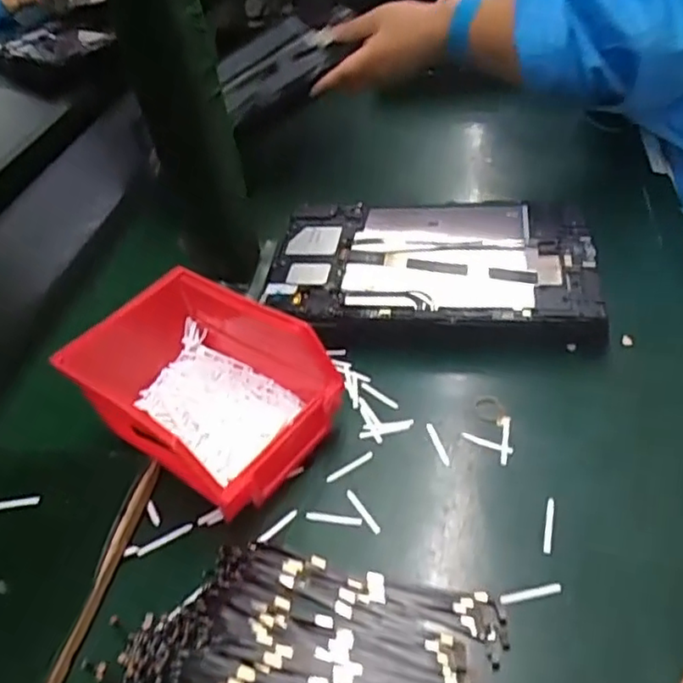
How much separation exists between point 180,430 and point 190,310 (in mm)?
90

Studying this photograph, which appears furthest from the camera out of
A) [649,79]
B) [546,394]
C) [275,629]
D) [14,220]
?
[14,220]

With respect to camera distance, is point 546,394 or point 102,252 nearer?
point 546,394

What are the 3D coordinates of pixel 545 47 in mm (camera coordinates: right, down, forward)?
(160, -231, 495)

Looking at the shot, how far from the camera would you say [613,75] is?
1.707 feet

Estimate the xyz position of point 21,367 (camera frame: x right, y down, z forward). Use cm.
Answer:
(-81.9, 6.6, 161.4)

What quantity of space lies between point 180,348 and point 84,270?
1.20 meters

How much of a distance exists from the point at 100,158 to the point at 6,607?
1190 millimetres

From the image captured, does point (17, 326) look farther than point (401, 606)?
Yes

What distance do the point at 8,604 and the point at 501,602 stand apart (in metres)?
0.26

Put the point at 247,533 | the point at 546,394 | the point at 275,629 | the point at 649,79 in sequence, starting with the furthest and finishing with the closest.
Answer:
the point at 649,79 → the point at 546,394 → the point at 247,533 → the point at 275,629

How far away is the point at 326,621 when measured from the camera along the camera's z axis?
0.31m

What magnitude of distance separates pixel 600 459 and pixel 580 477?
0.70 inches

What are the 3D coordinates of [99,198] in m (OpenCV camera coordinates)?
(-0.541, -0.319, 1.409)

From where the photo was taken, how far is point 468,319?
0.43 metres

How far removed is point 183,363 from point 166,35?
0.21m

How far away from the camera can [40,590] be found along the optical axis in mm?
336

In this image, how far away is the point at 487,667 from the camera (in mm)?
291

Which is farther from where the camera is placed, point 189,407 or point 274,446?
point 189,407

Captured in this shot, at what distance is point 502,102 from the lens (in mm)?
652

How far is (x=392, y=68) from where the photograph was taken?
2.010 feet

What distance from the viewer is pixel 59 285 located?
1.54 m

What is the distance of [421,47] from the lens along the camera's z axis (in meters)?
0.59
